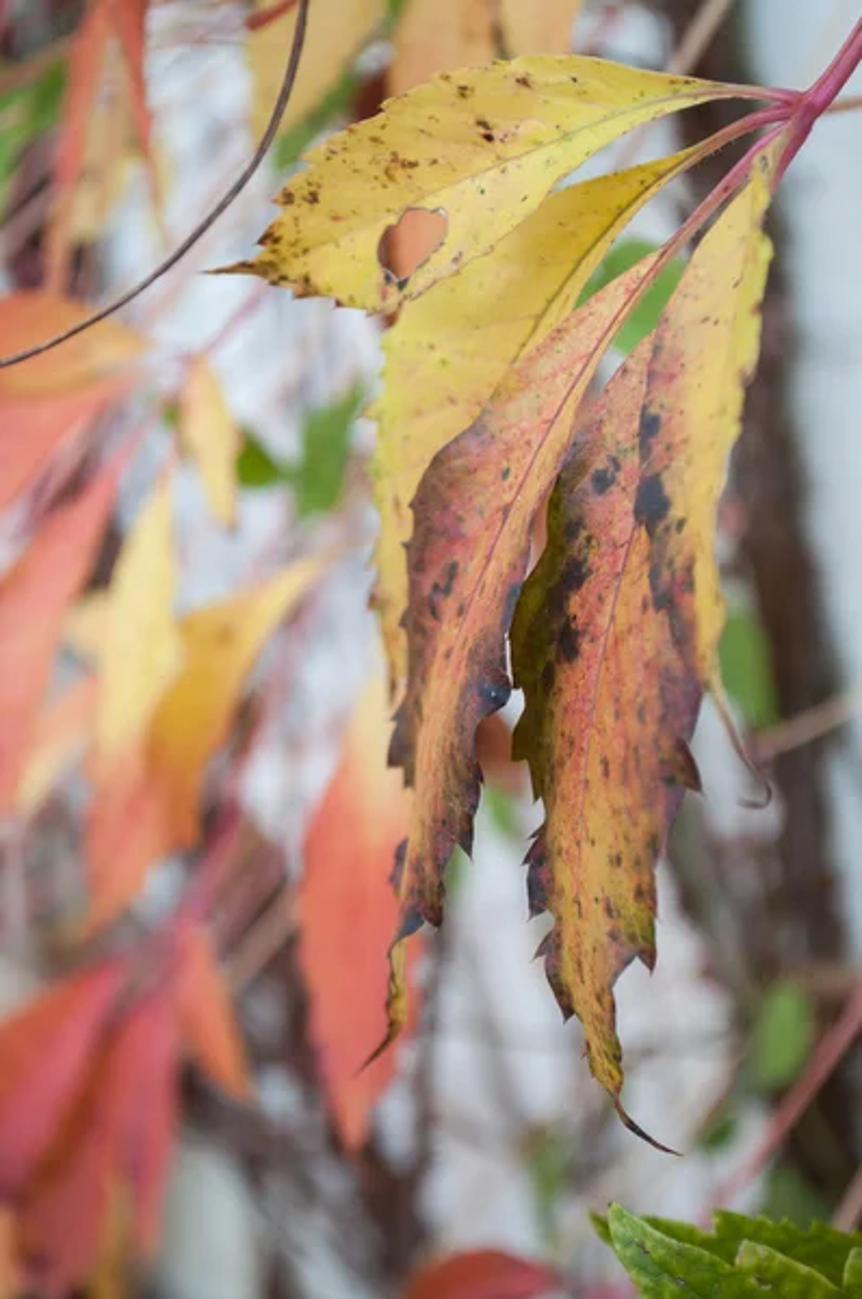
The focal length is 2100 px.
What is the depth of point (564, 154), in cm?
24.9
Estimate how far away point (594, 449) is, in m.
0.244
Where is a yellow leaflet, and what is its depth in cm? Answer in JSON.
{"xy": [700, 412], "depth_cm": 21.8}
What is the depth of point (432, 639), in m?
0.253
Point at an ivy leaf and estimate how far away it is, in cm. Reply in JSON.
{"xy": [603, 717], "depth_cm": 23.2}
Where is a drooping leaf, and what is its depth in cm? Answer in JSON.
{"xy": [481, 583], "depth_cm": 24.3}
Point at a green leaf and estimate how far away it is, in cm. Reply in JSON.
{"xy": [674, 1263], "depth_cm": 23.9}
